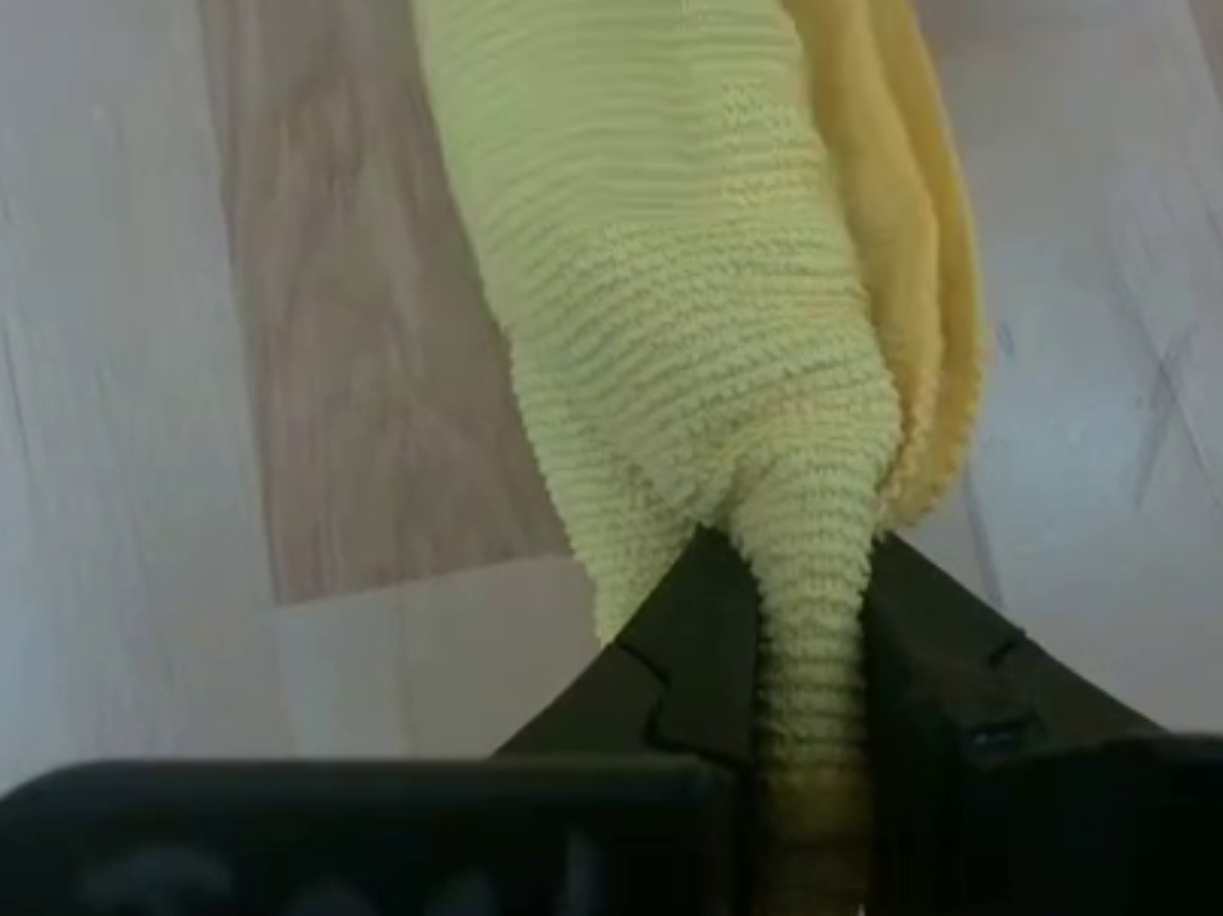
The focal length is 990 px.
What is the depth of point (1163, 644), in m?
0.12
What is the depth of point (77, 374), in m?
0.13
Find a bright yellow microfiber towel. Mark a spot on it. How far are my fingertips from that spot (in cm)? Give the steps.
Where the fingertips would meet: pixel (770, 553), depth ≈ 10.9 cm
Bright yellow microfiber towel: pixel (663, 201), depth ≈ 9.9 cm
Forward = object depth - fingertip depth = 9.9 - 10.9 = -1.0 cm
Right of the fingertips ≈ -1.2 cm
Down from the fingertips ≈ -3.7 cm
Distance = √(forward² + right² + down²) = √((-1.0)² + (-1.2)² + (-3.7)²) = 4.0 cm
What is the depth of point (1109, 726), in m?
0.06
